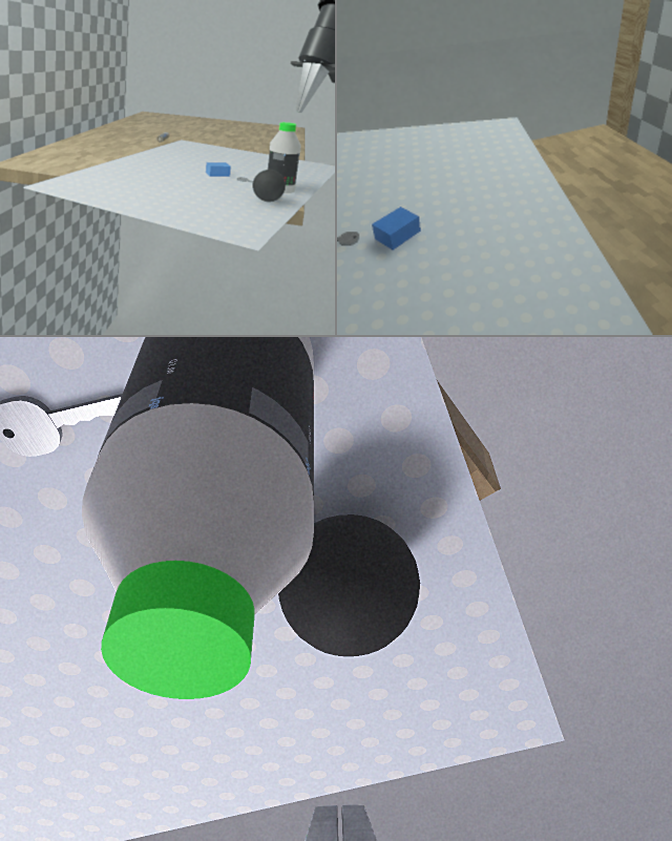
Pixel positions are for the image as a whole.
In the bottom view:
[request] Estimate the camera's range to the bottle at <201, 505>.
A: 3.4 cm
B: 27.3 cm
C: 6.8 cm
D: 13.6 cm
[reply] D: 13.6 cm
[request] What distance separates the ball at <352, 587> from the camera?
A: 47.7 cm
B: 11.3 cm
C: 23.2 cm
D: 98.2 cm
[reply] C: 23.2 cm
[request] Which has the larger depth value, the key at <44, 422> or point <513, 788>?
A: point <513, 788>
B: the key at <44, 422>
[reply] A: point <513, 788>
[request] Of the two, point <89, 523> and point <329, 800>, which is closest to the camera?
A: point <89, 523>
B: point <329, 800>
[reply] A: point <89, 523>
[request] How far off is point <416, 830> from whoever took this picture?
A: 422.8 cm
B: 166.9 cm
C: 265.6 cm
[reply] C: 265.6 cm
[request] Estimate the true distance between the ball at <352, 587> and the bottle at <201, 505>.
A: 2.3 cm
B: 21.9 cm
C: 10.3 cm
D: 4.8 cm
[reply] C: 10.3 cm
